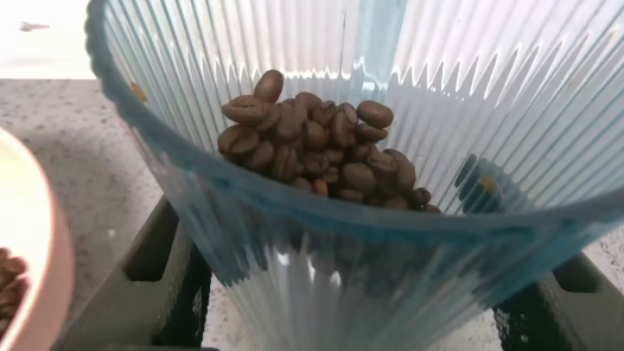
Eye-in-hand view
distance pixel x=76, y=183 and pixel x=43, y=310
(in millimeters) Just the number. 114
In terms of depth, which comes first from the camera: pixel x=43, y=310 or pixel x=128, y=231? pixel x=43, y=310
I need to know if pixel x=606, y=348 is closer than 33 mm to the camera. nope
Pixel x=93, y=121 and pixel x=128, y=231: distance (millimeters)? Just the number. 86
Calculate the distance from pixel x=606, y=348 to pixel x=227, y=316. (in millimeters) Just the number. 165
Where along the depth axis is pixel x=30, y=82, counting from the camera (millimeters)? Just the number. 265
Guess how far pixel x=93, y=121 is from the lens. (in millimeters) Just the number. 251
What's the distance from my viewpoint to pixel x=227, y=316 (millimeters)? Just the number. 195
